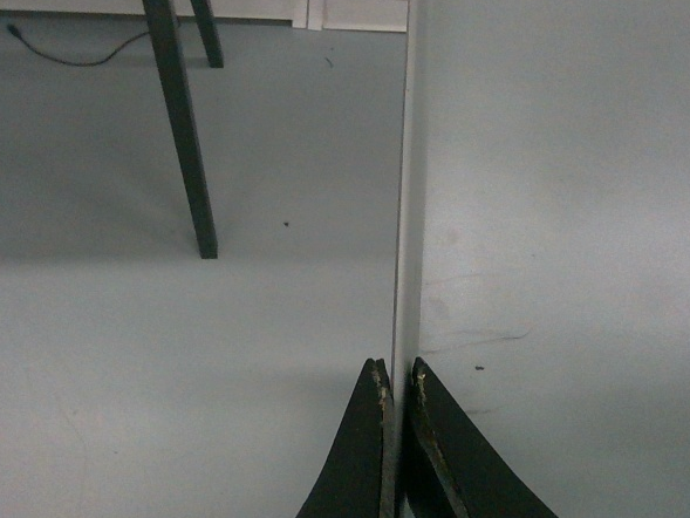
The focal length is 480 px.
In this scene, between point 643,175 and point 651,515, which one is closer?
point 651,515

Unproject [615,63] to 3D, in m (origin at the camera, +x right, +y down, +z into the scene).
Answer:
(0.075, -0.054, 0.131)

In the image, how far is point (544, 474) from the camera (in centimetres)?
10.0

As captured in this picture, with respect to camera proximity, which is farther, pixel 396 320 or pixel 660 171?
pixel 660 171

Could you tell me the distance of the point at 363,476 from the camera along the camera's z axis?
0.066 metres

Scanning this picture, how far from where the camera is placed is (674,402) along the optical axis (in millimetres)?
111

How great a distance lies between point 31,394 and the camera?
873 millimetres

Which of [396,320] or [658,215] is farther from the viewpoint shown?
[658,215]

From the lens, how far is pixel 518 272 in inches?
4.24

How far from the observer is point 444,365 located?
10.3 cm

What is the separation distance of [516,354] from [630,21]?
10.3cm

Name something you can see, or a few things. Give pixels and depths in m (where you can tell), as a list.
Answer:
- dark table leg [185,130]: 0.811 m
- grey floor [138,363]

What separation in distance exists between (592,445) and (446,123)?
0.268 ft

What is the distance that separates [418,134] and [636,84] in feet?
0.224

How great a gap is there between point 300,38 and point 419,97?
1.333 meters

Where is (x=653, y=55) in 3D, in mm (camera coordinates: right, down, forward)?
(86, -57, 132)

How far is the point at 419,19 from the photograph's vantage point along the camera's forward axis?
115 mm

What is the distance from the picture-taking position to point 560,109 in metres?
0.128
